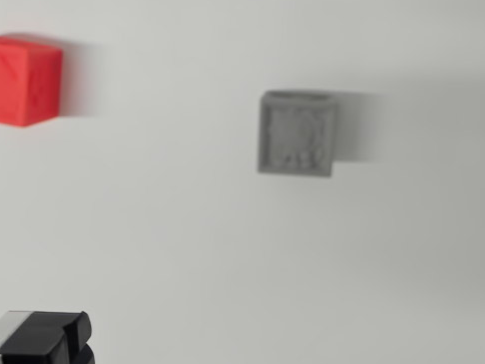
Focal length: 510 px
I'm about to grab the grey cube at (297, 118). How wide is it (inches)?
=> 2.0
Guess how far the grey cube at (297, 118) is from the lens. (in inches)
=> 13.9
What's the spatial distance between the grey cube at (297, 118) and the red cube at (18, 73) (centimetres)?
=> 19.1
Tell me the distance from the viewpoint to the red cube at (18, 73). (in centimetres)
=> 34.7
